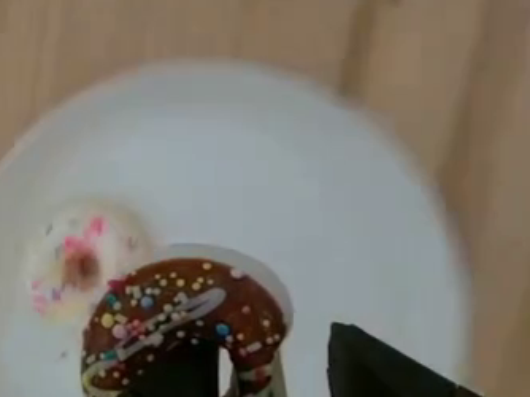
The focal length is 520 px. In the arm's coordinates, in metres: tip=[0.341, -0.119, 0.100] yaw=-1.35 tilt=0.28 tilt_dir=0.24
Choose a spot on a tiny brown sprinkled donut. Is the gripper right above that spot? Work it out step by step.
Tiny brown sprinkled donut: at (170, 331)
Where the gripper would land: (268, 337)
Offset right in the image ~ -0.019 m
Offset up in the image ~ 0.005 m
Image right, in the arm's axes = (cos(yaw), sin(yaw)) = (cos(-1.35), sin(-1.35)) = (0.219, -0.976)
Image up, in the arm's axes = (-sin(yaw), cos(yaw)) = (0.976, 0.219)
Move = offset right * image right + offset up * image up = -0.019 * (0.219, -0.976) + 0.005 * (0.976, 0.219) = (0.001, 0.020) m
Goal = tip + move = (0.341, -0.119) + (0.001, 0.020) = (0.342, -0.099) m
Distance to move = sqrt(0.001**2 + 0.020**2) = 0.02002 m
Lined up (within 0.02 m)? 0.02002 >= 0.02, so no
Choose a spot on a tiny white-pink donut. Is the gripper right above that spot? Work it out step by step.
Tiny white-pink donut: at (78, 259)
Where the gripper would land: (268, 337)
Offset right in the image ~ -0.068 m
Offset up in the image ~ 0.008 m
Image right, in the arm's axes = (cos(yaw), sin(yaw)) = (cos(-1.35), sin(-1.35)) = (0.219, -0.976)
Image up, in the arm's axes = (-sin(yaw), cos(yaw)) = (0.976, 0.219)
Move = offset right * image right + offset up * image up = -0.068 * (0.219, -0.976) + 0.008 * (0.976, 0.219) = (-0.007, 0.068) m
Goal = tip + move = (0.341, -0.119) + (-0.007, 0.068) = (0.334, -0.051) m
Distance to move = sqrt((-0.007)**2 + 0.068**2) = 0.068 m
Lined up (within 0.02 m)? 0.068 >= 0.02, so no
